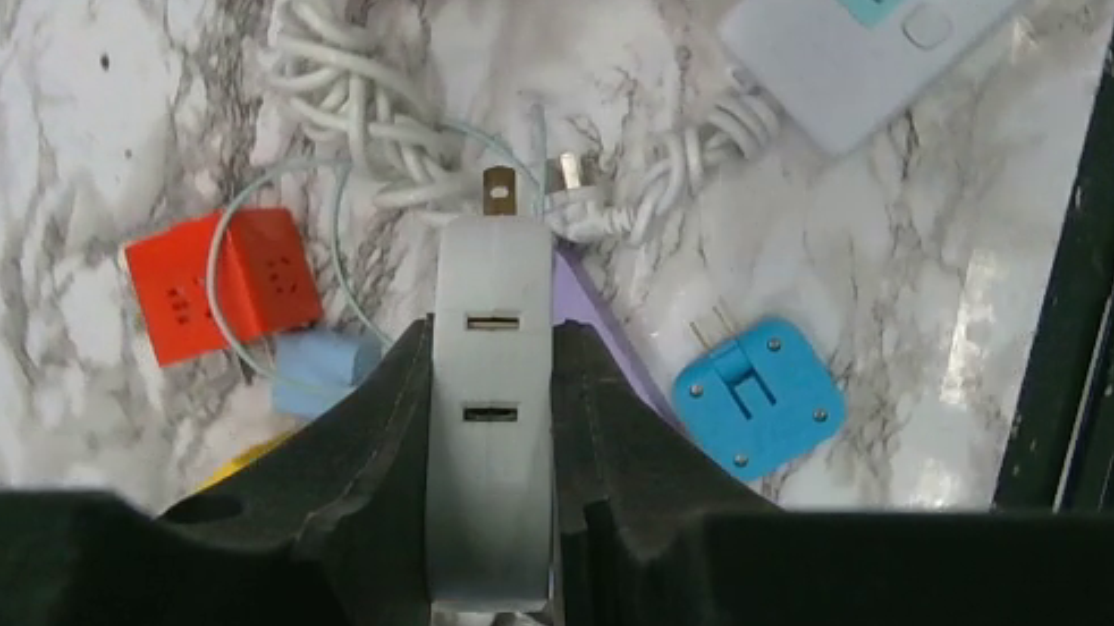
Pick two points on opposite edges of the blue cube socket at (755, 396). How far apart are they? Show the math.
Real span ≈ 5.8 cm
Edges: (723, 343), (793, 459)
Apparent span = √((793 - 723)² + (459 - 343)²) = 135 px
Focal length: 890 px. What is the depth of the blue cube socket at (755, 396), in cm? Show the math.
Distance from the camera = focal length · real span / apparent span = 890 · 5.8 / 135 = 38.2 cm
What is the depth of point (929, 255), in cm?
38.3
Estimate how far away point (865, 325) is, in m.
0.390
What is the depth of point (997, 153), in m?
0.375
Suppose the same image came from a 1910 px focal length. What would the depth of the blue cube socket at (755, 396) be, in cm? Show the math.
Distance from the camera = focal length · real span / apparent span = 1910 · 5.8 / 135 = 82.1 cm
